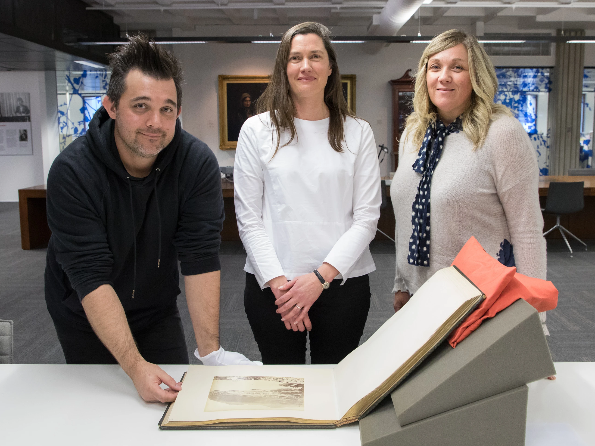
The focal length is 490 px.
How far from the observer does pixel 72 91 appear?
9201 millimetres

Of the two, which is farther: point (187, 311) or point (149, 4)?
point (149, 4)

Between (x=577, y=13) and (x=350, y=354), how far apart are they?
9614 mm

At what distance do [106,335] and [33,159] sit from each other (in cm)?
988

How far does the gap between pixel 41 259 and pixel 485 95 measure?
496 cm

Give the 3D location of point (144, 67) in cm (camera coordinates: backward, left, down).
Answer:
(-125, 39, -39)

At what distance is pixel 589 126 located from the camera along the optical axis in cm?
945

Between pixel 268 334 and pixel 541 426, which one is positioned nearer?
pixel 541 426

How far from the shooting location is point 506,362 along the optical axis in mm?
794

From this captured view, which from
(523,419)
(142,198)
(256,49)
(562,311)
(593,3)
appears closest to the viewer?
(523,419)

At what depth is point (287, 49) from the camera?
1546 millimetres

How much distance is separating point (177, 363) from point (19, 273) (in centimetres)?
376

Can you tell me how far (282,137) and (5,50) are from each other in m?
7.03

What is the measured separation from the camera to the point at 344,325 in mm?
1581

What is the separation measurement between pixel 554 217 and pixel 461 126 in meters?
5.09

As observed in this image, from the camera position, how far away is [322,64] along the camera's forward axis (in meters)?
1.54

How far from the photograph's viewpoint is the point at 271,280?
1506 mm

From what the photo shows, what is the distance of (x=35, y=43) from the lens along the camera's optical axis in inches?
258

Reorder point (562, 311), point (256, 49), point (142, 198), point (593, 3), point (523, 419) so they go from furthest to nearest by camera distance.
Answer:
1. point (256, 49)
2. point (593, 3)
3. point (562, 311)
4. point (142, 198)
5. point (523, 419)

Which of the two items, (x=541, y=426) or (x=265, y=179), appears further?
(x=265, y=179)

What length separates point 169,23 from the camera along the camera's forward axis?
8.93 meters

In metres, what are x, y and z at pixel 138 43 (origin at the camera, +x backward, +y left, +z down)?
(-1.25, 0.40, -0.45)

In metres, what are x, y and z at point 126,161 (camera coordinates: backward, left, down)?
(-1.35, 0.47, -0.17)
